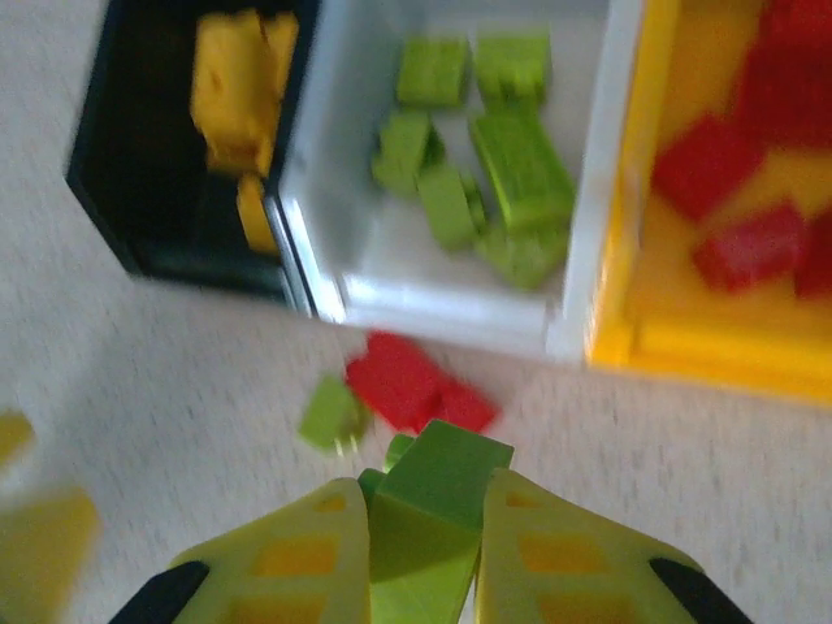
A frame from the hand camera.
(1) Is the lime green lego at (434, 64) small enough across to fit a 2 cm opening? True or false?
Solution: False.
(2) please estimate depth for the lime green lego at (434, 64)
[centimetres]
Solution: 24.7 cm.
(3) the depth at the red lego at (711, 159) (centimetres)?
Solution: 20.3 cm.
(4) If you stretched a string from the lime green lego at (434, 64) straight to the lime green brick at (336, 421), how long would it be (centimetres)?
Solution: 17.7 cm.
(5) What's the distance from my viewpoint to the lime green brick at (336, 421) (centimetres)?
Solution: 23.2 cm.
